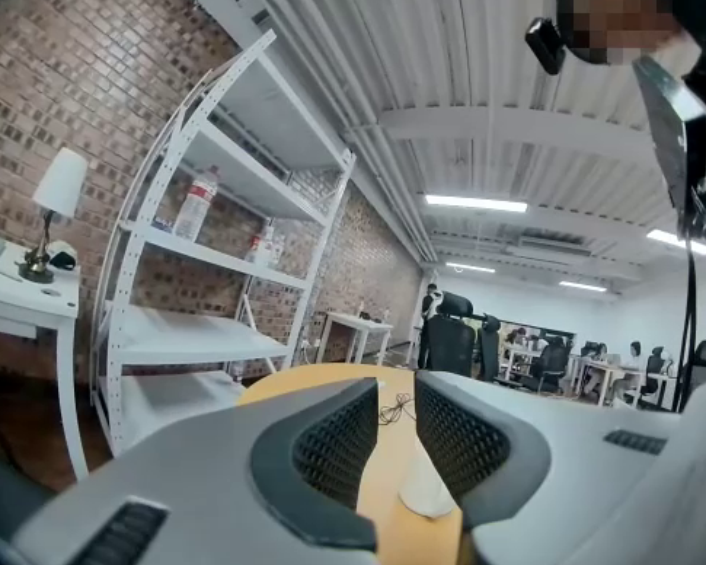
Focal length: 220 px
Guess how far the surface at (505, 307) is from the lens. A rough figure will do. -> 3.9 metres.
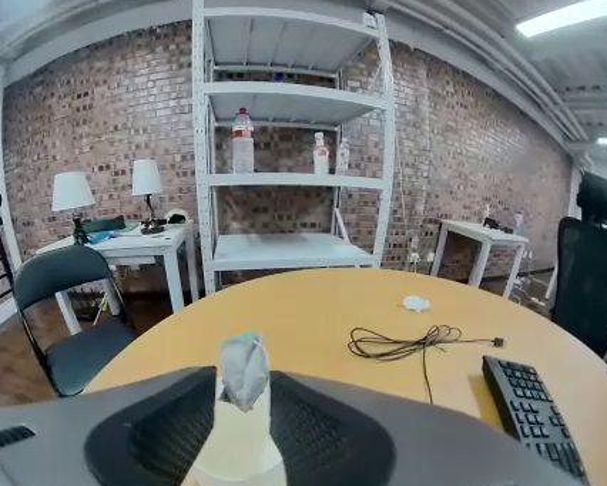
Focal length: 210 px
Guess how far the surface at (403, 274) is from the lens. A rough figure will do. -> 0.6 metres.
